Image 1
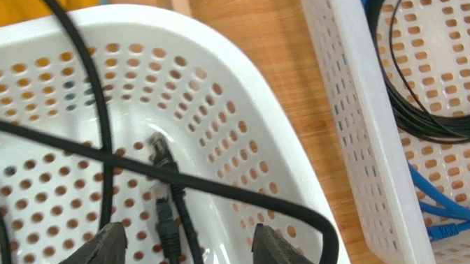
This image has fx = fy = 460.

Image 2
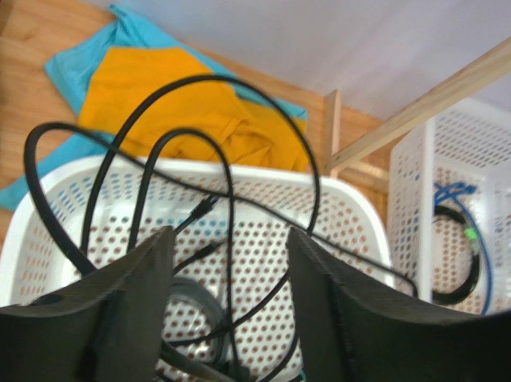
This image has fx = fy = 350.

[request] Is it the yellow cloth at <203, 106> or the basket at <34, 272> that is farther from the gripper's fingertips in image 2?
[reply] the yellow cloth
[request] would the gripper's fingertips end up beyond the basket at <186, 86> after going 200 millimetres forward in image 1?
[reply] yes
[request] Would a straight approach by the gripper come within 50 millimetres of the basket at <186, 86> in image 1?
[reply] yes
